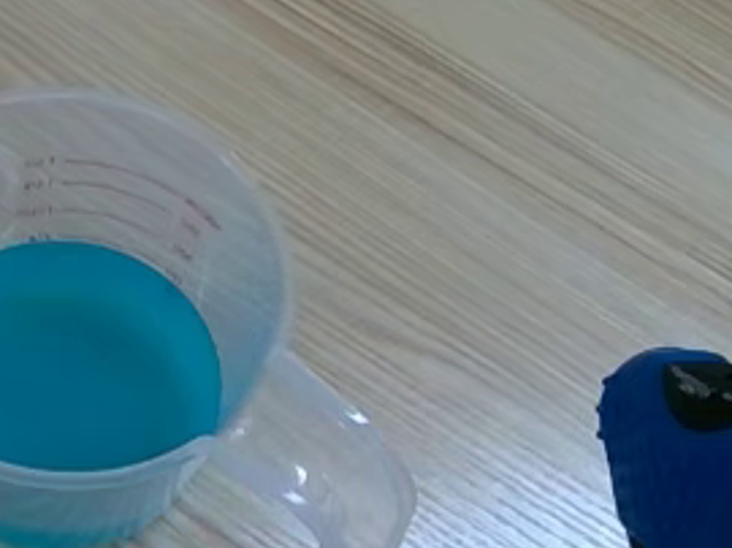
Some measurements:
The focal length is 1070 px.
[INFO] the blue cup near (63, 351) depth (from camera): 275 millimeters.
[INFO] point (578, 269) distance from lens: 362 millimeters.
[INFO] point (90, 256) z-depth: 272 millimeters.
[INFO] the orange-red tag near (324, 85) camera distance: Orange-red tag not visible.
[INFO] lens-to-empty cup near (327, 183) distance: No empty cup in view.
